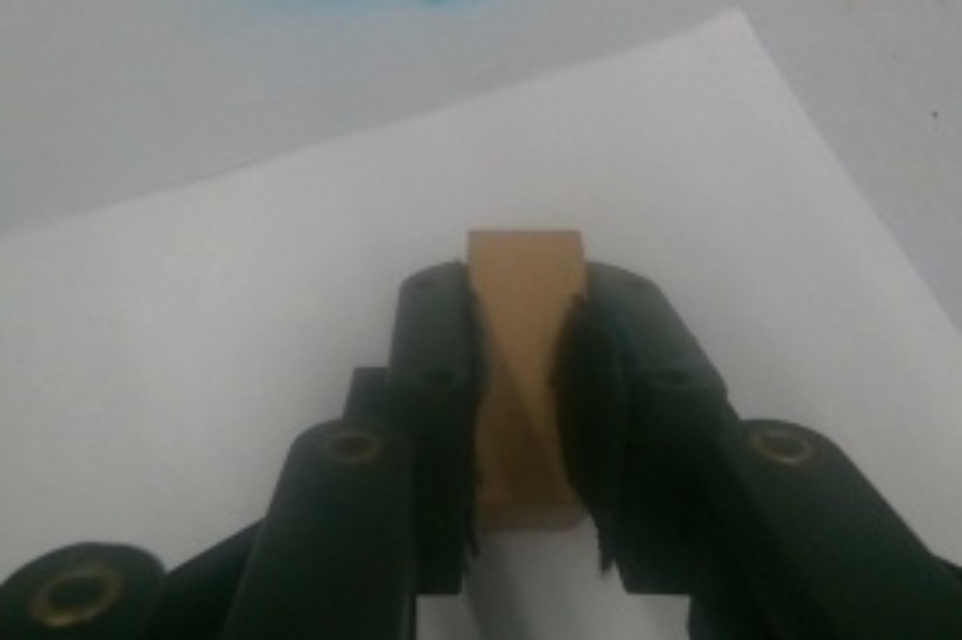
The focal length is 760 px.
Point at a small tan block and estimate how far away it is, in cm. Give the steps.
Pixel: (526, 361)
Endpoints: (526, 232), (526, 526)
Size in the image = 526 - 232 = 294 px
True size: about 3.8 cm
Distance = focal length * true size / size in the image = 760 * 3.8 / 294 = 9.8 cm
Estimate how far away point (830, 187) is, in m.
0.132
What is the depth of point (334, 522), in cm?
6.3
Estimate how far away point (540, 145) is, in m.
0.133
